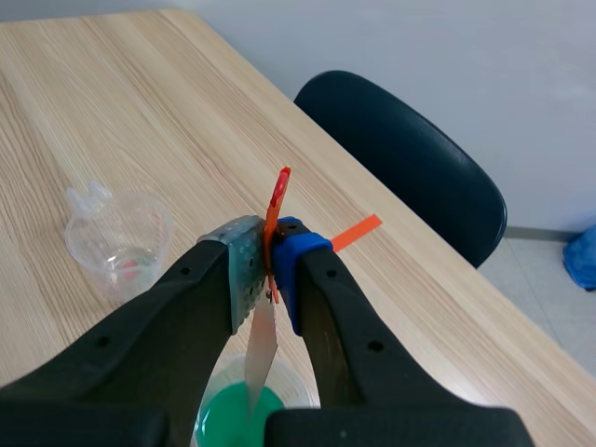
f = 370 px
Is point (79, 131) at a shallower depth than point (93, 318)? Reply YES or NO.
NO
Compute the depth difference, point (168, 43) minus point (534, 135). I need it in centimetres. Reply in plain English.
Depth difference is -46.0 centimeters.
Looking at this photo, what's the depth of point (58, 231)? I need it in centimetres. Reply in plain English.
Looks like 41.0 centimeters.
